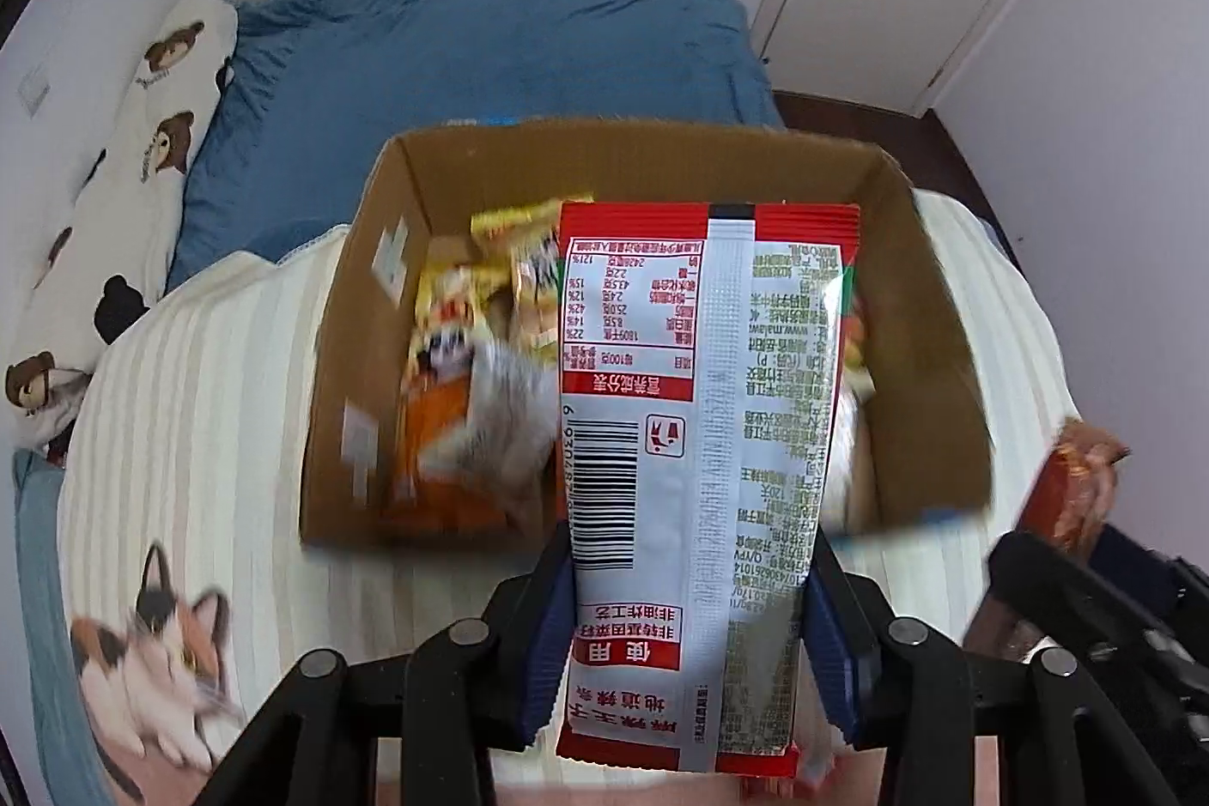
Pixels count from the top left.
> Which way, rightward or leftward in the camera's view, must the red-and-white packet at (701, 318) be slid to knock into the brown packet at (1068, 505)?
rightward
> Turned a quarter turn counterclockwise, would the red-and-white packet at (701, 318) sit above the brown packet at (1068, 505) in the picture?
no
